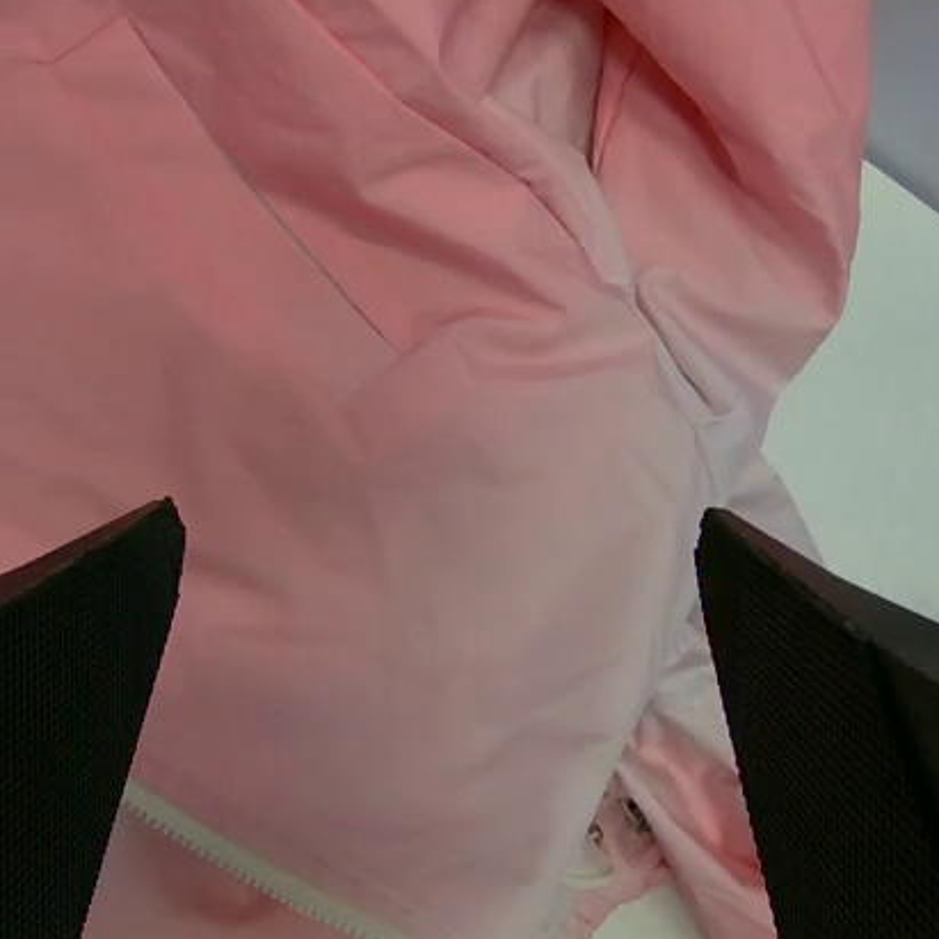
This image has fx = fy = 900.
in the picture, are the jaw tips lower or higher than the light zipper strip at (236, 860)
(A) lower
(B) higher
(B) higher

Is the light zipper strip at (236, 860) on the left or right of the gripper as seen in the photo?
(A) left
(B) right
(A) left

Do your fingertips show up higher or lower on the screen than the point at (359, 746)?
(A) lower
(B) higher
(B) higher

